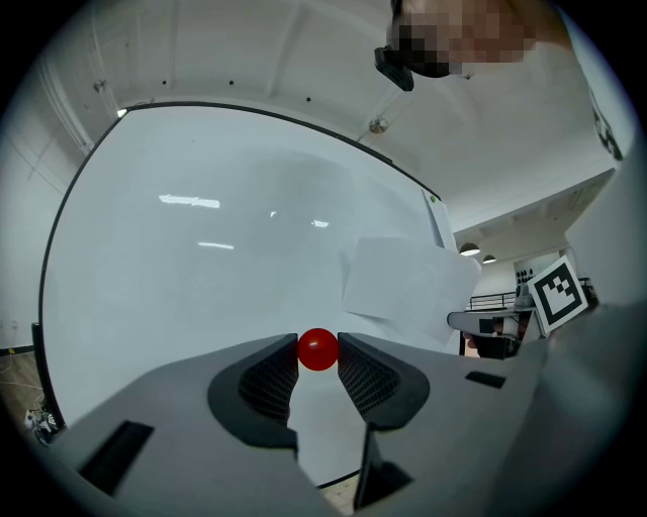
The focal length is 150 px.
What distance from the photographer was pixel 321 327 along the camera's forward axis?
0.230 metres

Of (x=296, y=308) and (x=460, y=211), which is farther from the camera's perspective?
(x=460, y=211)

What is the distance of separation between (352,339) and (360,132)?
2114 mm

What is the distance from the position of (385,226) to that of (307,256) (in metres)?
0.216

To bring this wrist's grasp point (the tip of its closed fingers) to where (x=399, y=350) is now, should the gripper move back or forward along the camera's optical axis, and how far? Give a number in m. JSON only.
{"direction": "back", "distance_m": 0.039}

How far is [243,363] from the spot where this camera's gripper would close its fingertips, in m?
0.070

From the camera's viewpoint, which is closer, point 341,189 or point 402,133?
point 341,189

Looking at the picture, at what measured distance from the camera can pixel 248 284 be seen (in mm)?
199

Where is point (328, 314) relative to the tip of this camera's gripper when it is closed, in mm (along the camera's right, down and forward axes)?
(-1, 39, 129)

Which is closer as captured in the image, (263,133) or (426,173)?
(263,133)

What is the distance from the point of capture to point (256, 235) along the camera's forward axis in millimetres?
219

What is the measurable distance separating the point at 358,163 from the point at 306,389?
511mm

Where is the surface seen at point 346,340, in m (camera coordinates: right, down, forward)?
(0.015, 0.054, 0.092)

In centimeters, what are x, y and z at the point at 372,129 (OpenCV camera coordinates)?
(50.8, -134.3, 127.2)

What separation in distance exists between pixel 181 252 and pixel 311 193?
0.239m

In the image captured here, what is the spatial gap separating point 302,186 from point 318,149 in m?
0.132

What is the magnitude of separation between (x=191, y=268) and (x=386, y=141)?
7.751 ft

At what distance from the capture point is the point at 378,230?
33.3 centimetres

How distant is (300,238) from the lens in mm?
249

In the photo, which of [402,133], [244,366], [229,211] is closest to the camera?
[244,366]

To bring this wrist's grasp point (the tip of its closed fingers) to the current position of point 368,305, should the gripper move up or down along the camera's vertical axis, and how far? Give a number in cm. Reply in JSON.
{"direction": "down", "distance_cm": 3.2}

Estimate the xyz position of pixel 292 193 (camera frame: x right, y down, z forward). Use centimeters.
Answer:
(-5.6, -11.8, 26.2)

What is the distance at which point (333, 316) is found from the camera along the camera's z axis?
241 millimetres

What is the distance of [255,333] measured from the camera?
188mm

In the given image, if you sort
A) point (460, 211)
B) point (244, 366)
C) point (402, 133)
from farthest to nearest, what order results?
point (460, 211) → point (402, 133) → point (244, 366)

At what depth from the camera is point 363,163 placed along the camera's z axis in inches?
14.95

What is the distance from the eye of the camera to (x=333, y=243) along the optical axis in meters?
0.273
